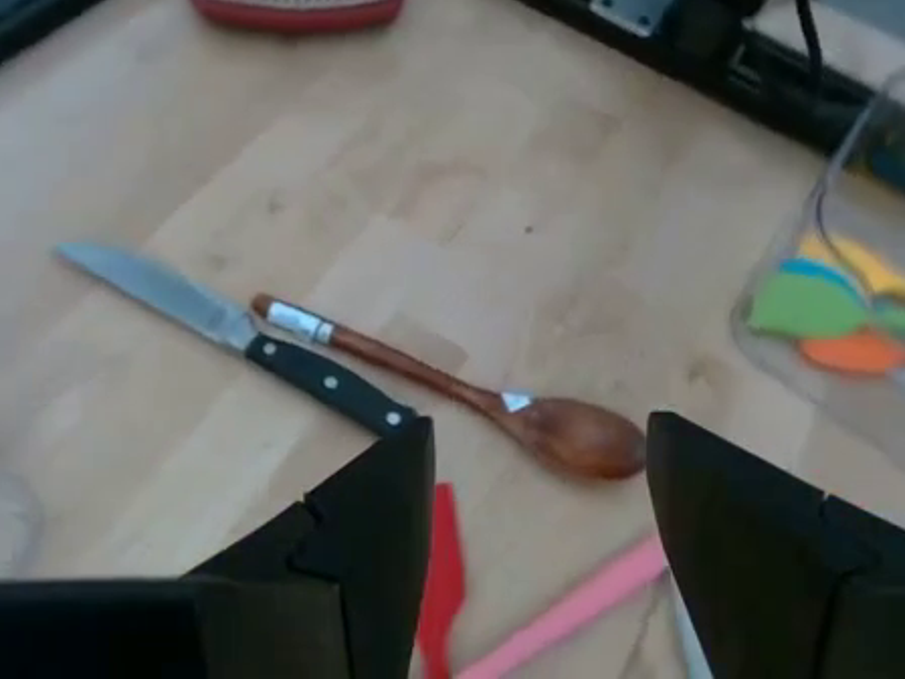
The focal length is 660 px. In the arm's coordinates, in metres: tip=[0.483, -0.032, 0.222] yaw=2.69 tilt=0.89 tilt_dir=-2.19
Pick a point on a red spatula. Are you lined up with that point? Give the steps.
Red spatula: at (443, 585)
Going straight down, the gripper lands at: (404, 605)
Offset right in the image ≈ 0.017 m
Offset up in the image ≈ 0.008 m
Image right, in the arm's axes = (cos(yaw), sin(yaw)) = (cos(2.69), sin(2.69)) = (-0.900, 0.436)
Image up, in the arm's axes = (-sin(yaw), cos(yaw)) = (-0.436, -0.900)
Move = offset right × image right + offset up × image up = 0.017 × (-0.900, 0.436) + 0.008 × (-0.436, -0.900) = (-0.019, 0.000) m
Goal = tip + move = (0.483, -0.032) + (-0.019, 0.000) = (0.464, -0.032) m
Distance to move = √((-0.019)² + 0.000²) = 0.019 m
Lined up (within 0.02 m)? 0.019 < 0.02, so yes
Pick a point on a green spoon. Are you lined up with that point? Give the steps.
Green spoon: at (802, 304)
Going straight down, the gripper lands at: (404, 605)
Offset right in the image ≈ 0.228 m
Offset up in the image ≈ 0.167 m
Image right, in the arm's axes = (cos(yaw), sin(yaw)) = (cos(2.69), sin(2.69)) = (-0.900, 0.436)
Image up, in the arm's axes = (-sin(yaw), cos(yaw)) = (-0.436, -0.900)
Move = offset right × image right + offset up × image up = 0.228 × (-0.900, 0.436) + 0.167 × (-0.436, -0.900) = (-0.278, -0.051) m
Goal = tip + move = (0.483, -0.032) + (-0.278, -0.051) = (0.205, -0.083) m
Distance to move = √((-0.278)² + (-0.051)²) = 0.283 m
Lined up (within 0.02 m)? 0.283 ≥ 0.02, so no
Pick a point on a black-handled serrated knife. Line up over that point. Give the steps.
Black-handled serrated knife: at (156, 285)
Going straight down, the gripper lands at: (404, 605)
Offset right in the image ≈ -0.139 m
Offset up in the image ≈ 0.152 m
Image right, in the arm's axes = (cos(yaw), sin(yaw)) = (cos(2.69), sin(2.69)) = (-0.900, 0.436)
Image up, in the arm's axes = (-sin(yaw), cos(yaw)) = (-0.436, -0.900)
Move = offset right × image right + offset up × image up = -0.139 × (-0.900, 0.436) + 0.152 × (-0.436, -0.900) = (0.059, -0.197) m
Goal = tip + move = (0.483, -0.032) + (0.059, -0.197) = (0.542, -0.229) m
Distance to move = √(0.059² + (-0.197)²) = 0.206 m
Lined up before the move (within 0.02 m)? 0.206 ≥ 0.02, so no
